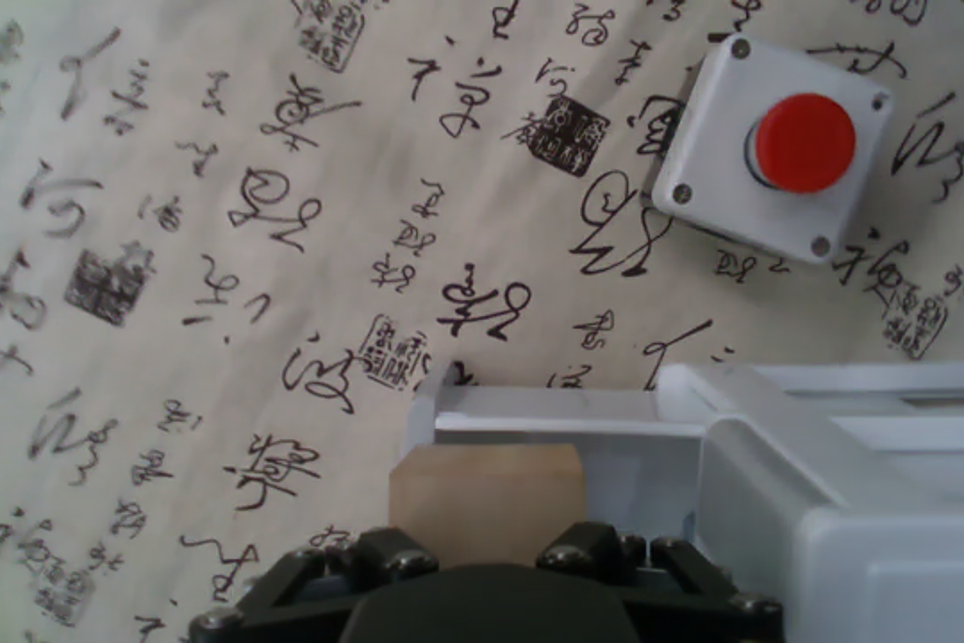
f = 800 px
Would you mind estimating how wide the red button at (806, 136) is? 1.3in
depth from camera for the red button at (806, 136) 10.6in
